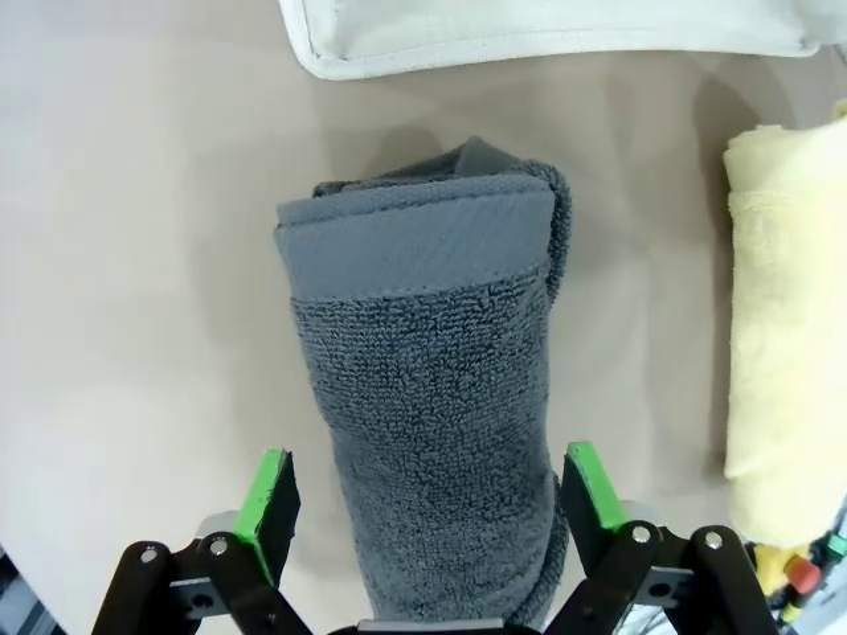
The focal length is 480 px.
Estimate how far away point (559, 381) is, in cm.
21.5
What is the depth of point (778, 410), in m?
0.18
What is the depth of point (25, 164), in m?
0.16
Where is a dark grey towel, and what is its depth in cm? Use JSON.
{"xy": [430, 371], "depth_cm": 12.7}
